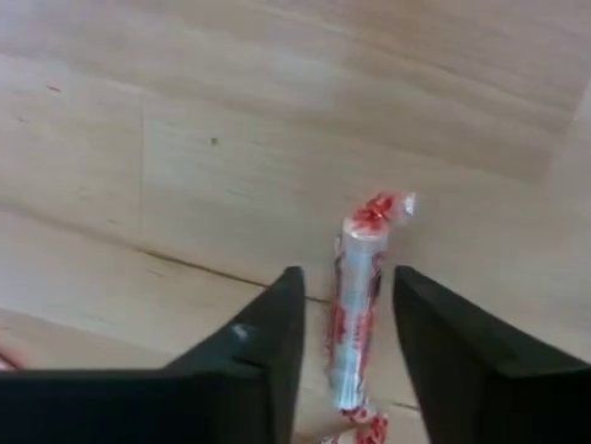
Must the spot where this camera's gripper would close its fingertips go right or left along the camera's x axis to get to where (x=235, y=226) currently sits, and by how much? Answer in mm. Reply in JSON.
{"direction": "left", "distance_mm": 35}

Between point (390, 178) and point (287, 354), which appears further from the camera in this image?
point (390, 178)

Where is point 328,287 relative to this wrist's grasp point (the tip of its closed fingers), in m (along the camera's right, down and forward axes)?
(-0.008, 0.002, 0.011)

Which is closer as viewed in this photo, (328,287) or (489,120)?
(489,120)

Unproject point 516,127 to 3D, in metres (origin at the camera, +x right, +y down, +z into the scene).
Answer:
(0.052, -0.022, 0.091)

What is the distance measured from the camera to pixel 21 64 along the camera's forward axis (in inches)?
4.27

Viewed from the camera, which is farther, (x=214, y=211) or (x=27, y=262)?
(x=27, y=262)

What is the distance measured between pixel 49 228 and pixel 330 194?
0.297 feet

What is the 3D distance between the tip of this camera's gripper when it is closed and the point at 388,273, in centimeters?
1.0

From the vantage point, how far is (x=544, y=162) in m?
0.092

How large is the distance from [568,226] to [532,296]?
2.3 cm

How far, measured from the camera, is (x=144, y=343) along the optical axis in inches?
5.72

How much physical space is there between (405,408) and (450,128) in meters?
0.096

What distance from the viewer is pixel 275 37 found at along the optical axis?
0.306ft

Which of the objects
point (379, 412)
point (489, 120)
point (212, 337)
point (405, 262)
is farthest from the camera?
point (379, 412)

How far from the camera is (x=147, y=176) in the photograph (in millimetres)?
116

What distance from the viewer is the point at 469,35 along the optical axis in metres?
0.084

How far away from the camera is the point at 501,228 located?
0.334 feet

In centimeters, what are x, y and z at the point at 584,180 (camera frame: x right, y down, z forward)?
(7.0, -1.0, 9.2)

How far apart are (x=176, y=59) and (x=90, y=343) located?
109 mm

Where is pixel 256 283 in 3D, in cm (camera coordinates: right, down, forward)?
(-1.2, 1.9, 12.4)

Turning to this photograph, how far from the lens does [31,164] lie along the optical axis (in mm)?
121

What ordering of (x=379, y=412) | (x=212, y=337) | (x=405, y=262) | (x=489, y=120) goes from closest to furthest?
1. (x=212, y=337)
2. (x=489, y=120)
3. (x=405, y=262)
4. (x=379, y=412)

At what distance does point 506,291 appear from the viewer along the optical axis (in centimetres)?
10.9

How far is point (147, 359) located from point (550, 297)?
13.5 cm

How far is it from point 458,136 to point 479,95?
1.0 cm

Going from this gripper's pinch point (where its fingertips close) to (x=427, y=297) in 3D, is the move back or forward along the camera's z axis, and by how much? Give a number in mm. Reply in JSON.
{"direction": "back", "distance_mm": 23}
